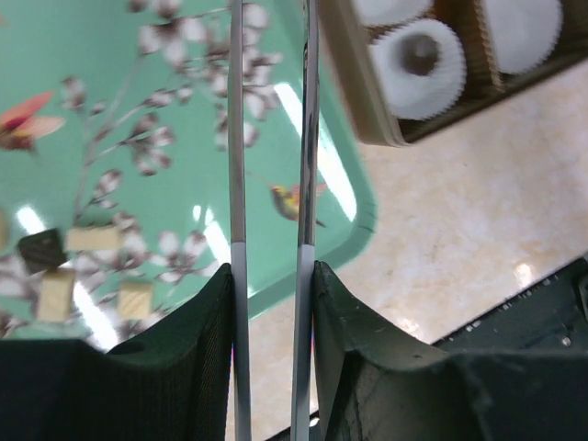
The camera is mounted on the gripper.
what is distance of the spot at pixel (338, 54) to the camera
Around 30.3 centimeters.
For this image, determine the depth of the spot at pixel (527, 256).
Approximately 41.6 centimeters.
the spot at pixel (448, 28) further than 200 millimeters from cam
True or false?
True
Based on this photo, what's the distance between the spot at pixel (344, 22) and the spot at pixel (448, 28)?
9.3 centimeters
